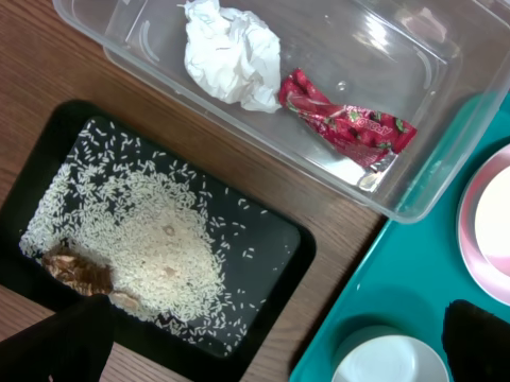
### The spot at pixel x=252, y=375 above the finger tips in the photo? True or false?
False

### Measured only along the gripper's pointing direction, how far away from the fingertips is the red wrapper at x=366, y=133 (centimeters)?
Around 22.8 cm

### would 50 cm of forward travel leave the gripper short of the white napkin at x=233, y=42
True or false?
False

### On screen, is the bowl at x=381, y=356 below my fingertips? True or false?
True

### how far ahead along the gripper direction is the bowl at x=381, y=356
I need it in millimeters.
Around 187 mm

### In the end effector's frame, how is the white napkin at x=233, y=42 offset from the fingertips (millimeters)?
42 mm to the left, 57 mm up, 262 mm forward

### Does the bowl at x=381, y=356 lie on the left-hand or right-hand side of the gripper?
Right

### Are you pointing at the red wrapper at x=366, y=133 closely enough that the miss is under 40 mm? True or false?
False

